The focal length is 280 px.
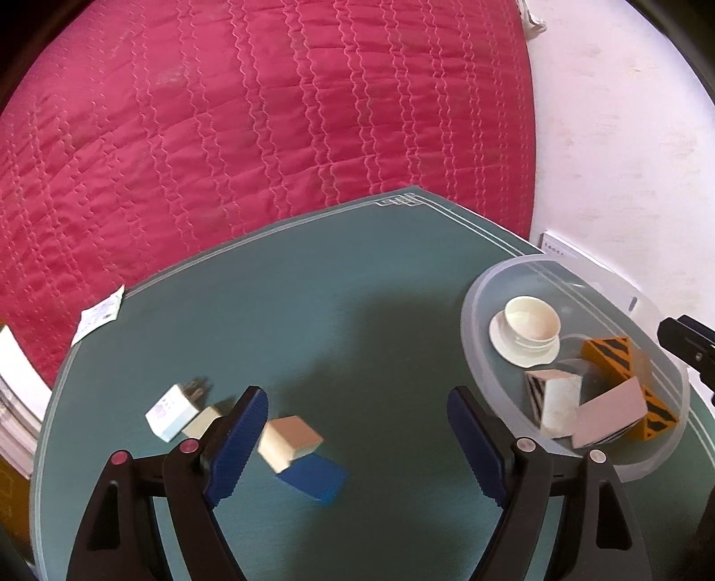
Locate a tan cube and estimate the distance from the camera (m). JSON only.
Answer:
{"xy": [291, 440], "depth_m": 0.154}

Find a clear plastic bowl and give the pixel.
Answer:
(474,304)

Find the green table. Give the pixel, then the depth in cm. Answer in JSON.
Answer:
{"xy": [313, 277], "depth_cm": 31.6}

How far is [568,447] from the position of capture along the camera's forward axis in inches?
5.01

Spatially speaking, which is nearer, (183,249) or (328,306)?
(328,306)

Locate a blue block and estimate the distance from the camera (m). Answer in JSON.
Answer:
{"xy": [313, 481], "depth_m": 0.132}

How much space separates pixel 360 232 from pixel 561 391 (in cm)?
32.8

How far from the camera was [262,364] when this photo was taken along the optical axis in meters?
0.226

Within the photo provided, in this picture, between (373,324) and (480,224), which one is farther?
(480,224)

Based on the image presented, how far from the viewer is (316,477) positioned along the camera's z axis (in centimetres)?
13.6

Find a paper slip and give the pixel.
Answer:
(98, 313)

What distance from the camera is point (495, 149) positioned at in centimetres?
57.2

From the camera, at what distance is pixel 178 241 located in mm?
436

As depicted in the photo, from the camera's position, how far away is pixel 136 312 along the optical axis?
33.5 centimetres

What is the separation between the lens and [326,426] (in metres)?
0.177

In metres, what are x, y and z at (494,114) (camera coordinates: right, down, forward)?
(0.349, -0.517, 0.510)

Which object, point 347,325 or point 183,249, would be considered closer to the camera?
point 347,325

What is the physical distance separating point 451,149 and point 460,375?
575mm

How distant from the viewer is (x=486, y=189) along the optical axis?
0.633 meters

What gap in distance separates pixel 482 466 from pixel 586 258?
889mm

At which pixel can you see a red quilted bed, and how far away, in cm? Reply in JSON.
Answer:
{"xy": [268, 112], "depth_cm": 37.7}

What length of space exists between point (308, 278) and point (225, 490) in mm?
271

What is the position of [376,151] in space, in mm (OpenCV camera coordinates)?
(35, -336, 496)
